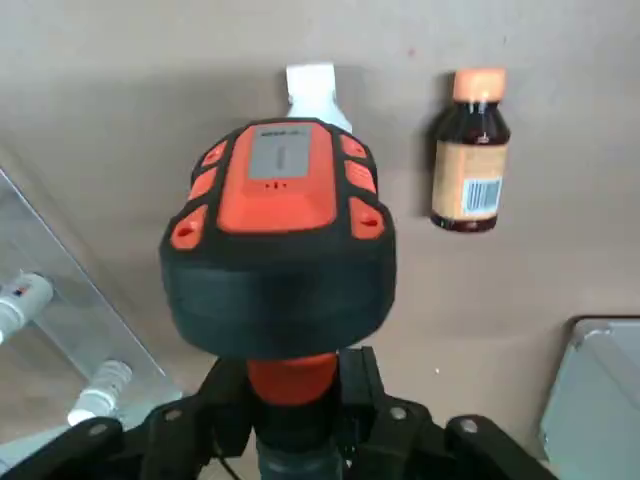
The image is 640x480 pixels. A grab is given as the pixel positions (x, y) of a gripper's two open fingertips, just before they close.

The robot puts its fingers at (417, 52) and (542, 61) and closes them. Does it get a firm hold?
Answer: No

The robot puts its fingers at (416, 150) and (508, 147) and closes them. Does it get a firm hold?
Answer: Yes

